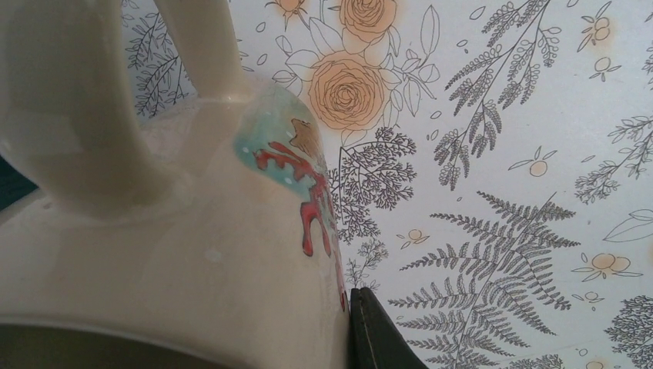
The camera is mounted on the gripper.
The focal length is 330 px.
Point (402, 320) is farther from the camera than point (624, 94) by 8.1 cm.
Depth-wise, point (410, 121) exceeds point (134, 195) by 10.9 cm.
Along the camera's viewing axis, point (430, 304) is 21.6 cm out.
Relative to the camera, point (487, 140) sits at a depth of 16.7 cm.
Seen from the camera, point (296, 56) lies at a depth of 17.1 cm.
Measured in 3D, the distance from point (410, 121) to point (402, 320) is 13.8 cm.
